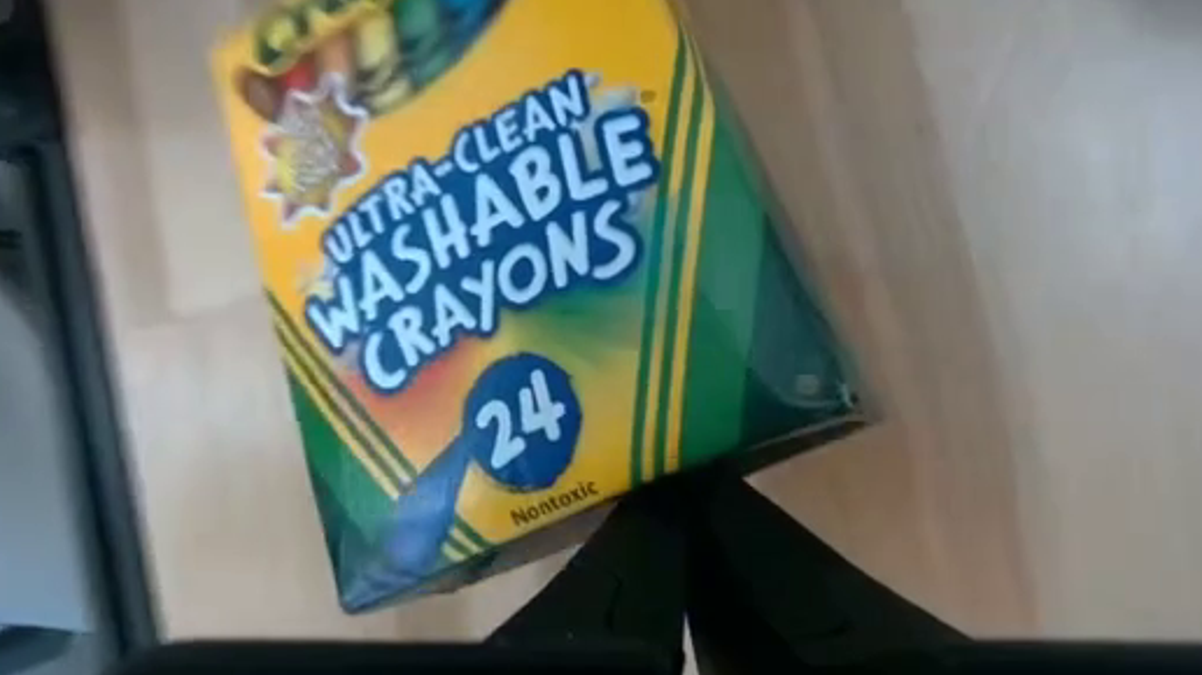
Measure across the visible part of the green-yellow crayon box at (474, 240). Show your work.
Actual size ≈ 6.6 cm
Edges: (273, 322), (742, 133)
Size in pixels = √((742 - 273)² + (322 - 133)²) = 506 px
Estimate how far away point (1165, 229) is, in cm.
11.0
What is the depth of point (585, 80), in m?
0.09
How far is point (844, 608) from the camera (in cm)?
6.3
